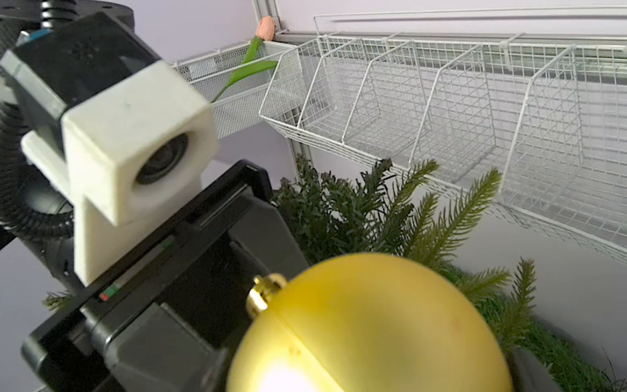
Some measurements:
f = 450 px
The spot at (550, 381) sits 0.084 metres from the camera.
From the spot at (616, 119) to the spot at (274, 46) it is 0.603 metres.
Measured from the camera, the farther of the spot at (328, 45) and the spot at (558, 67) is the spot at (328, 45).
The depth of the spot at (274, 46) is 0.831 metres.
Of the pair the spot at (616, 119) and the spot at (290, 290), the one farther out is the spot at (616, 119).
